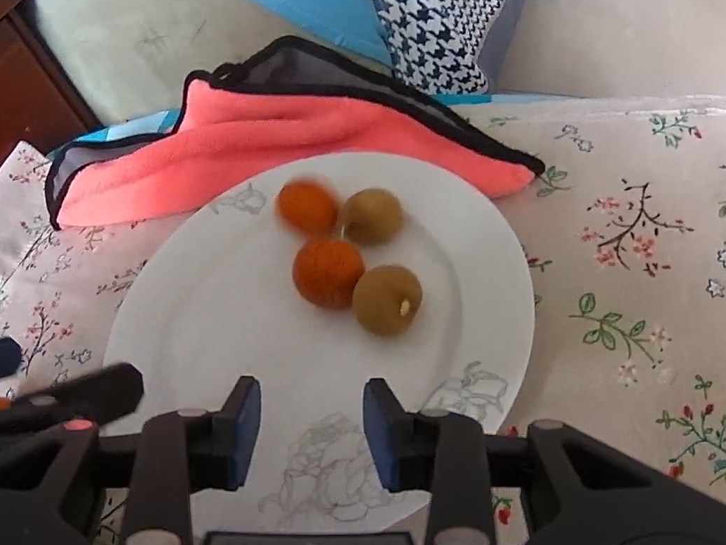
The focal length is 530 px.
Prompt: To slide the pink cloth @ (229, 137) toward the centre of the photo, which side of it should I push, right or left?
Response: Left.

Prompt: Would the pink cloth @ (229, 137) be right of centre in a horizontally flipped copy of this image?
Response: Yes.

